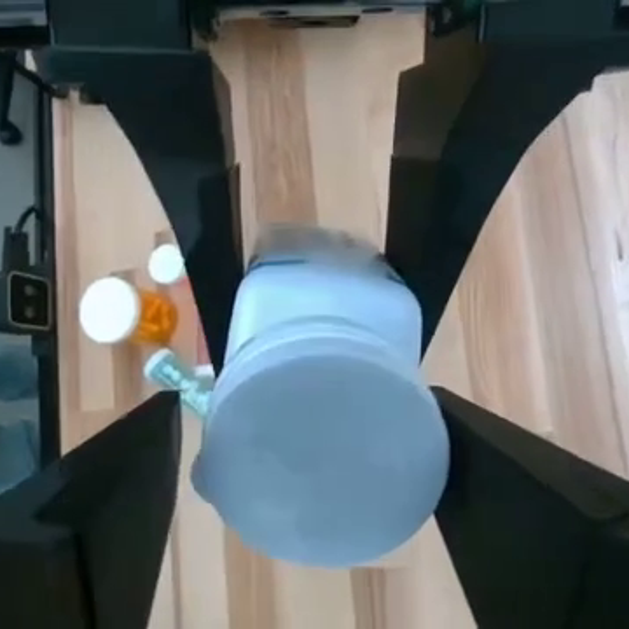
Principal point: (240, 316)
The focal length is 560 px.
Query: Express the location of the bottle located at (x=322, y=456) relative to the camera as a 3D vector in centimetres, with the axes being x right, y down, z forward.
Result: 1.2, 2.2, 8.9
